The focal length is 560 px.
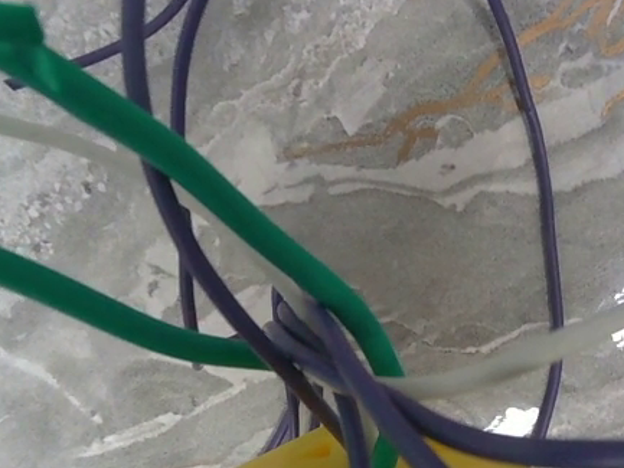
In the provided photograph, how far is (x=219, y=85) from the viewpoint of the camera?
4.12 inches

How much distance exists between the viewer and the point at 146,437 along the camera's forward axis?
122 millimetres

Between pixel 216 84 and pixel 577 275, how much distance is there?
7.5 cm

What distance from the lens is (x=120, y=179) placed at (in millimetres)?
111

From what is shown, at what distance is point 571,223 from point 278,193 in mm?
54

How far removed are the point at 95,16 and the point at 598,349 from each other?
0.112m

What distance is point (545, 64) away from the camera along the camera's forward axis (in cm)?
9.4

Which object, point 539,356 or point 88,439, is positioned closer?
point 539,356

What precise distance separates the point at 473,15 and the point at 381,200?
3.6 centimetres

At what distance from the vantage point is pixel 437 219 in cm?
10.2

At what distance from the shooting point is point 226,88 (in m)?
0.104

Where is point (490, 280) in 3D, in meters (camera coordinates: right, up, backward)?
(0.033, -0.009, -0.102)

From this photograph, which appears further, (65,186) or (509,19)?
(65,186)

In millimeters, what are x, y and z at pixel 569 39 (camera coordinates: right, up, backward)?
(44, 33, -92)

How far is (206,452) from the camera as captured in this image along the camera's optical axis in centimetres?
12.0

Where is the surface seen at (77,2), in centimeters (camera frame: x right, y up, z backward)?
(-4.2, 4.2, -10.6)

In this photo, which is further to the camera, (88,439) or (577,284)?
(88,439)

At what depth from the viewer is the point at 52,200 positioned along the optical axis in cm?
11.5

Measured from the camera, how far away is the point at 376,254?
0.346 ft
